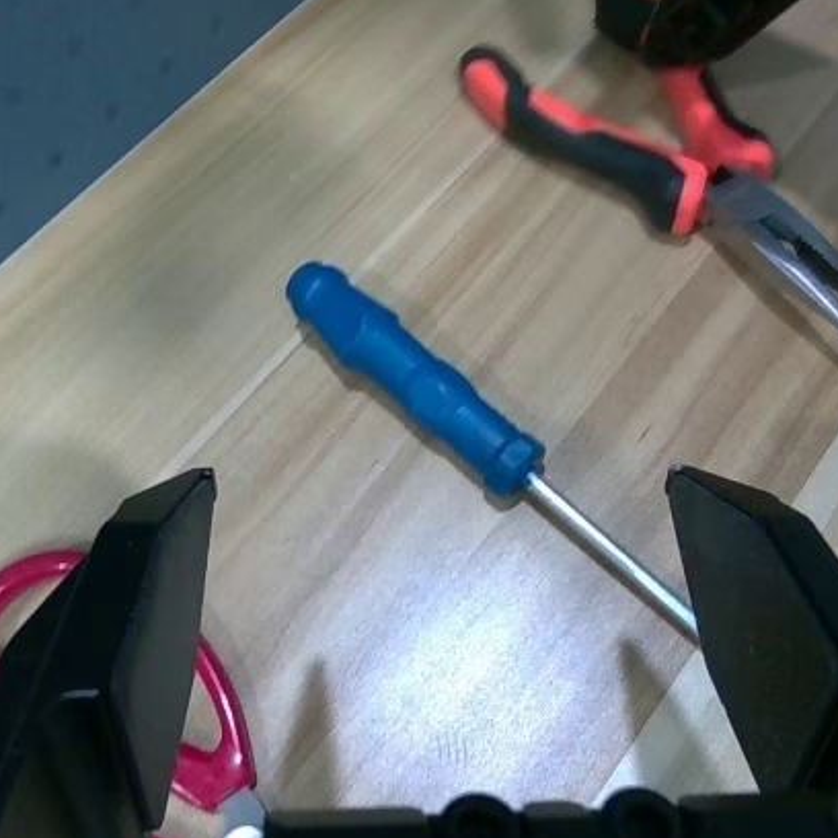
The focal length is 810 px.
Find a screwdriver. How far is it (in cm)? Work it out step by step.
Pixel: (360, 329)
Endpoints: (480, 473), (518, 430)
Size in pixels = √((518 − 480)² + (473 − 430)²) = 57 px
Real size ≈ 1.6 cm
Distance from the camera = focal length × real size / size in pixels = 810 × 1.6 / 57 = 22.7 cm
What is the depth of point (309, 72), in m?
0.283
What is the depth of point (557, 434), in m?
0.237
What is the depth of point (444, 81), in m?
0.277
